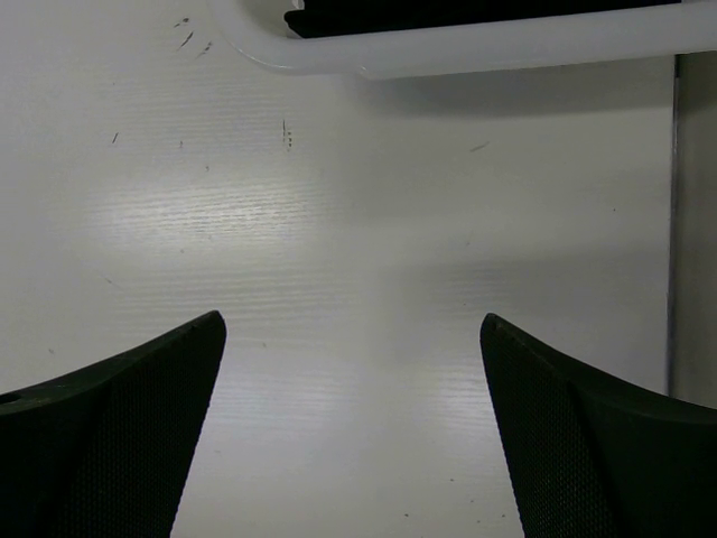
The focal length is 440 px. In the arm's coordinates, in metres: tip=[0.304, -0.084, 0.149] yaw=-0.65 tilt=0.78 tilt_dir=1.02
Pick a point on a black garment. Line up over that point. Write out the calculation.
Black garment: at (325, 17)
Where the gripper would land: (381, 275)
Offset right in the picture ≈ -0.017 m
Offset up in the picture ≈ 0.120 m
Picture right, in the arm's axes = (cos(yaw), sin(yaw)) = (cos(-0.65), sin(-0.65)) = (0.796, -0.605)
Picture up, in the arm's axes = (-sin(yaw), cos(yaw)) = (0.605, 0.796)
Move = offset right × picture right + offset up × picture up = -0.017 × (0.796, -0.605) + 0.120 × (0.605, 0.796) = (0.059, 0.106) m
Goal = tip + move = (0.304, -0.084) + (0.059, 0.106) = (0.363, 0.022) m
Distance to move = √(0.059² + 0.106²) = 0.121 m
Lined up to begin with (within 0.02 m)? 0.121 ≥ 0.02, so no
